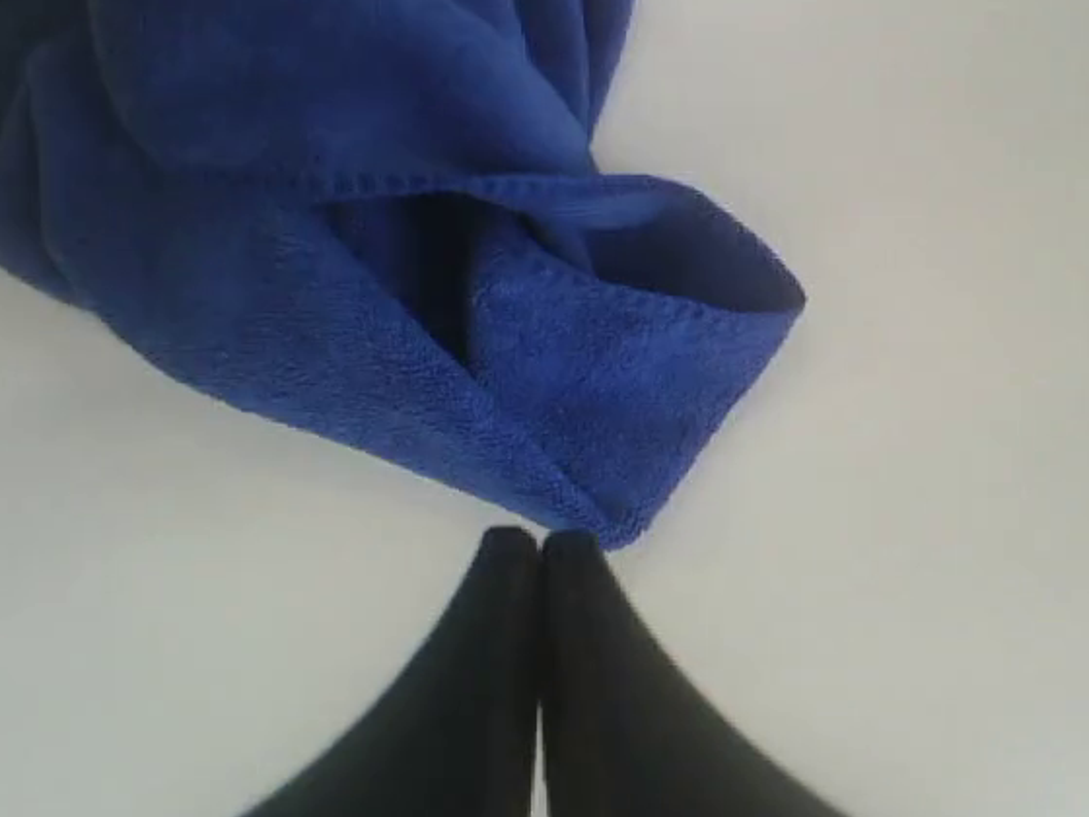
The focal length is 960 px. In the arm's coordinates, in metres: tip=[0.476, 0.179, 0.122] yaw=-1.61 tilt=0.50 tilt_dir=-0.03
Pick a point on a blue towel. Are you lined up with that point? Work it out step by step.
Blue towel: at (452, 257)
Spot straight below the gripper: (525, 548)
Error right in the image: about -0.020 m
Error up in the image: about 0.070 m
Image right, in the arm's axes = (cos(yaw), sin(yaw)) = (cos(-1.61), sin(-1.61)) = (-0.039, -0.999)
Image up, in the arm's axes = (-sin(yaw), cos(yaw)) = (0.999, -0.039)
Move = error right * image right + error up * image up = -0.020 * (-0.039, -0.999) + 0.070 * (0.999, -0.039) = (0.071, 0.017) m
Target = tip + move = (0.476, 0.179) + (0.071, 0.017) = (0.547, 0.196) m
Distance to move = sqrt(0.071^2 + 0.017^2) = 0.073 m
Lined up (within 0.02 m)? 0.073 >= 0.02, so no
